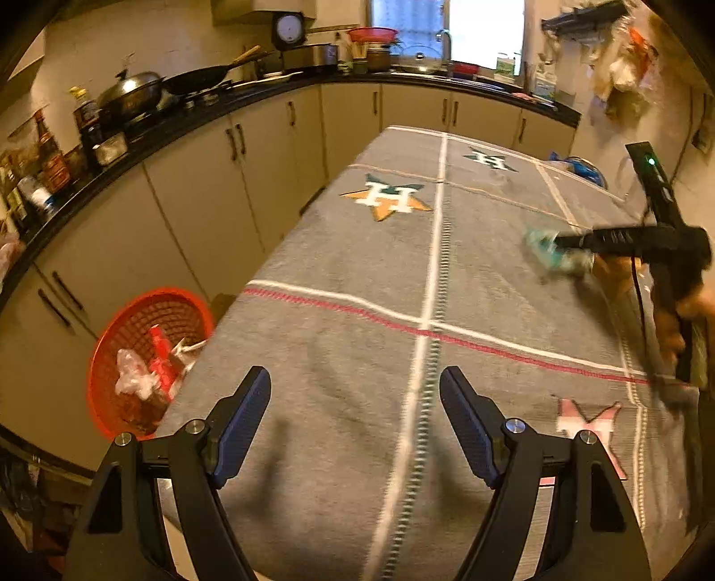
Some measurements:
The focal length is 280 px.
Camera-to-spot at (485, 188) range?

13.2 inches.

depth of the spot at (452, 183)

Maybe 13.3 inches.

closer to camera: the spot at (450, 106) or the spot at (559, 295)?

The spot at (559, 295) is closer.

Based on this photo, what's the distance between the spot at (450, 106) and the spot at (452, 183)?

46.7 inches

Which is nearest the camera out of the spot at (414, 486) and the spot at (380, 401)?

The spot at (414, 486) is closest.

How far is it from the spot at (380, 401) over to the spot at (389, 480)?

Just about 1.9 inches.

